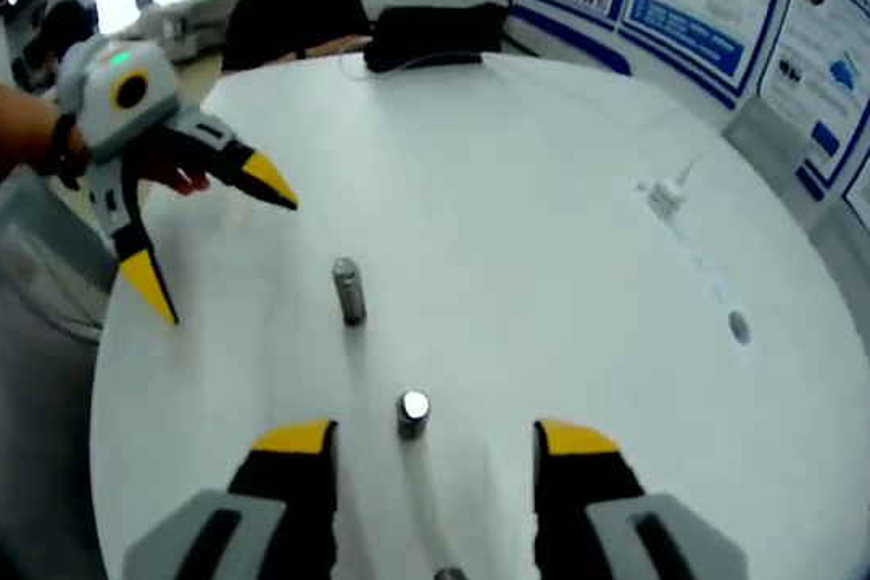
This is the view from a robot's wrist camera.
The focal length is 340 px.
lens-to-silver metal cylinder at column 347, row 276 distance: 17.9 centimeters
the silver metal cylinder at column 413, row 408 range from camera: 13.5 centimeters
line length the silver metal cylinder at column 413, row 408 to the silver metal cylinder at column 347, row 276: 8.0 centimeters
